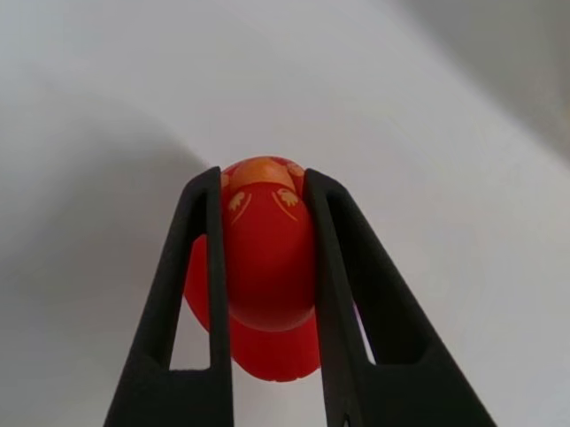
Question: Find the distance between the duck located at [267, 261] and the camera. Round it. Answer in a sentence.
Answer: That's 11 centimetres.

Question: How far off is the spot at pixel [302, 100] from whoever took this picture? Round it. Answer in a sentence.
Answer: Its depth is about 21 centimetres.

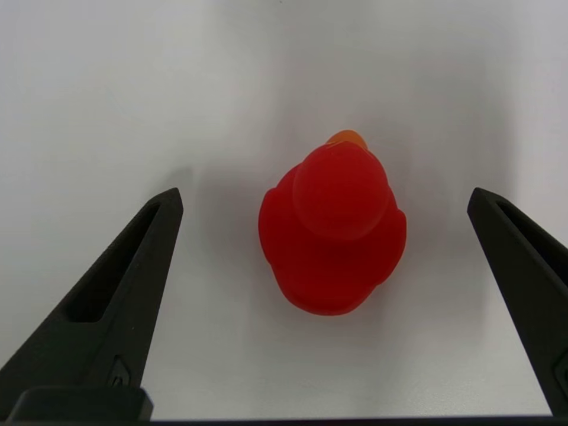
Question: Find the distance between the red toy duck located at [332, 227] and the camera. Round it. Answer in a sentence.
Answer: That's 10 centimetres.

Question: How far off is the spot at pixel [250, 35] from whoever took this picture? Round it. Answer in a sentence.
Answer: Its depth is about 16 centimetres.

